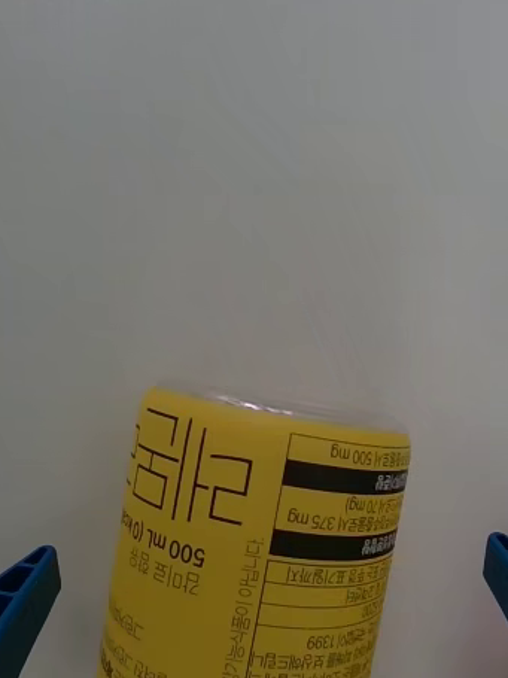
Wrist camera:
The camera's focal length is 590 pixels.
Which is the more faraway one, point <350, 523> or point <417, 659>?
1. point <350, 523>
2. point <417, 659>
Answer: 2
Nearer to camera: point <164, 385>, or the bottle near <261, 654>?
1. the bottle near <261, 654>
2. point <164, 385>
Answer: 1
Give me the range from the camera to point <356, 531>.
1. 0.176 m
2. 0.110 m
Answer: 2
Out of point <157, 57> and point <122, 546>, which one is the farther away?
1. point <122, 546>
2. point <157, 57>
Answer: 2
Need depth of point <443, 637> from the camera.
1. 0.177 m
2. 0.111 m
Answer: 1
Estimate how far the bottle near <261, 654> lies from point <122, 546> in the physical scene.
1. 0.020 m
2. 0.070 m
3. 0.037 m
Answer: 3
